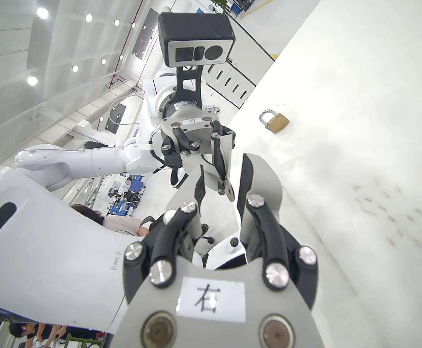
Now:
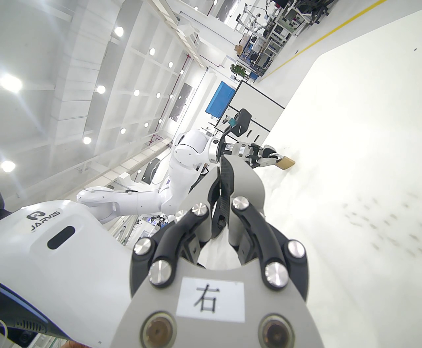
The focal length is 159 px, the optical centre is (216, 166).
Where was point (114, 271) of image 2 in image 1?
[79, 249]
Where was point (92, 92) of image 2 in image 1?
[32, 17]
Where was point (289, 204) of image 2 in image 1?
[282, 175]
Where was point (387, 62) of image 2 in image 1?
out of view
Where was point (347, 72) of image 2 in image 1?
[372, 16]
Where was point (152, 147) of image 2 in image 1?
[114, 91]
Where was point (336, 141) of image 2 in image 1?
[352, 105]
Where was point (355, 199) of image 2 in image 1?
[371, 182]
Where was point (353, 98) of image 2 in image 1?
[380, 52]
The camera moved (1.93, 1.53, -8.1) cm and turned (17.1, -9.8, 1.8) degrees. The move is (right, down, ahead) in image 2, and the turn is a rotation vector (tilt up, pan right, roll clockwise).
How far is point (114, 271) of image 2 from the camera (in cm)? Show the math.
In image 1: (79, 249)
Lens distortion: too large to triangulate
Estimated depth ~ 37.5 cm
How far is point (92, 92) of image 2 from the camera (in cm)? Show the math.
In image 1: (32, 17)
Lens distortion: too large to triangulate
Estimated depth ~ 329.2 cm
